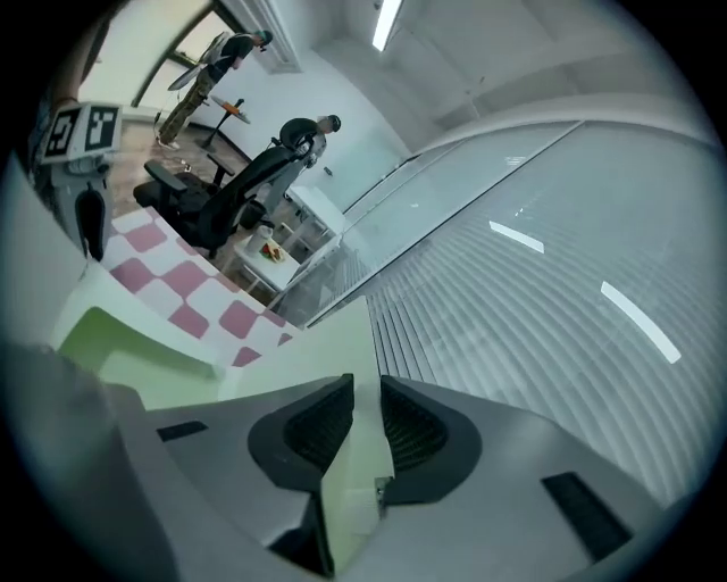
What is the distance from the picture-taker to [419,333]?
1.197 ft

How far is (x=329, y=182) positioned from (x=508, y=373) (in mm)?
3766

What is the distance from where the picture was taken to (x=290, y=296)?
3.451 feet

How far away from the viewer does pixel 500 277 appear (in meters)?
0.304

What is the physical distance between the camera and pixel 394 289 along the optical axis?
52.9cm

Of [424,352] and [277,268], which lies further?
[277,268]

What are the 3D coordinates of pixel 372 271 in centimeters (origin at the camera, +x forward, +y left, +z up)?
(66.5, -2.5, 7.7)

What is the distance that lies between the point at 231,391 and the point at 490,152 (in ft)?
4.584

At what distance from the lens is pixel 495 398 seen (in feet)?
0.622

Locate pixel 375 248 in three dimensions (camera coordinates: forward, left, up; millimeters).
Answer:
(823, -48, 207)

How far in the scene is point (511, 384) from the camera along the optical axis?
0.608 feet

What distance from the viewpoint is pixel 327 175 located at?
2.970 metres

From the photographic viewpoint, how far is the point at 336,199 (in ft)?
10.668

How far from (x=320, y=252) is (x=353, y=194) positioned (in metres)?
2.761

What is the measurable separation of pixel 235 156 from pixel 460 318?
4.572m

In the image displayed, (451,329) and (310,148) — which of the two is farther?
(310,148)
